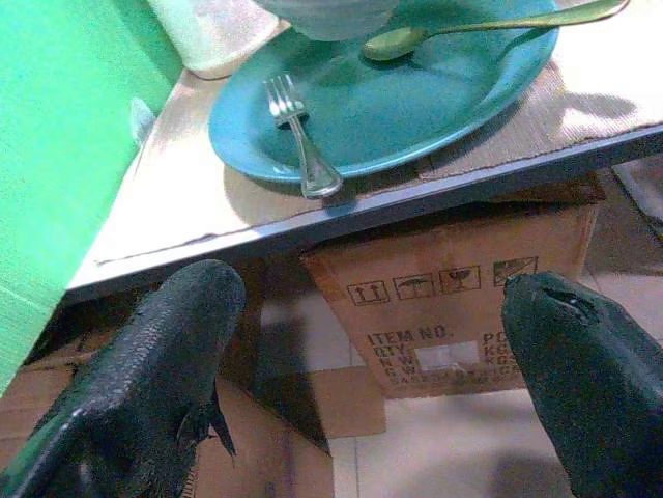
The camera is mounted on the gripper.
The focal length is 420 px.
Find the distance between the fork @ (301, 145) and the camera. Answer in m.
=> 0.243 m
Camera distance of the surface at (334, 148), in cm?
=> 27.6 cm
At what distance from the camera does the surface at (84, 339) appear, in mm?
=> 487 mm
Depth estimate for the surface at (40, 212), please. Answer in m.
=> 0.283 m
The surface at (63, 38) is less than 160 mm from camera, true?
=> no
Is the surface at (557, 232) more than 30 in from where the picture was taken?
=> no
